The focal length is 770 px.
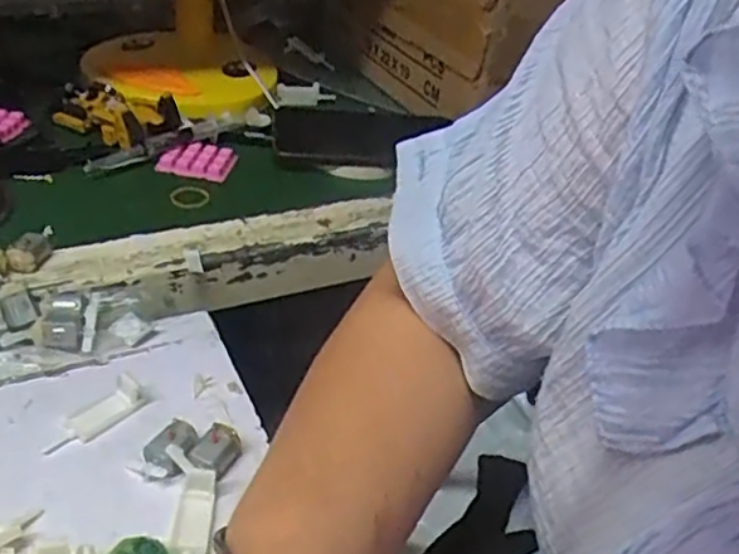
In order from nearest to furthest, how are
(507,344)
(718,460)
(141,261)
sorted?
(718,460) → (507,344) → (141,261)

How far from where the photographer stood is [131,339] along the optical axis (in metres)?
0.471

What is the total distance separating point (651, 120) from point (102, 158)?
48.1 cm

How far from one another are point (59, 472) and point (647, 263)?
30.3 cm

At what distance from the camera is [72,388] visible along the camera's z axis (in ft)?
1.433

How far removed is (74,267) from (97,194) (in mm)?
136

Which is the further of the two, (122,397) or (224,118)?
(224,118)

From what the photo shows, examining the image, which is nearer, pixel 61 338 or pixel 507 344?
pixel 507 344

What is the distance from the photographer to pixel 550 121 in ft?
0.971

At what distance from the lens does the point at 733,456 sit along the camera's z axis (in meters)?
0.247

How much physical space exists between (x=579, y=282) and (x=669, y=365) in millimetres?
66

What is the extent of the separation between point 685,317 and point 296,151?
486mm

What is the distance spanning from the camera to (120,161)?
0.631m

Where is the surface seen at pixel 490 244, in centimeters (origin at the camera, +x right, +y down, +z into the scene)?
(4.8, -1.3, 31.3)

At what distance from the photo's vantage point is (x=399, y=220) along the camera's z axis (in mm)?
365

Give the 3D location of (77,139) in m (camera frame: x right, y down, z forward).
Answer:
(-0.254, -0.120, 0.656)

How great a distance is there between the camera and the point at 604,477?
0.278 metres

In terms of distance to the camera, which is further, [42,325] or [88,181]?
[88,181]

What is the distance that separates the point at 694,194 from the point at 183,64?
2.210 ft

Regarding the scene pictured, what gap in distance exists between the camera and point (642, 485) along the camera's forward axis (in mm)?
265

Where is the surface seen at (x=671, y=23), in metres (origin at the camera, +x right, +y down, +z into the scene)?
(0.093, -0.078, 0.243)

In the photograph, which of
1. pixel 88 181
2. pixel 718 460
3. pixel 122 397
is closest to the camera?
pixel 718 460

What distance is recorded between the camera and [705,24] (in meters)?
0.240
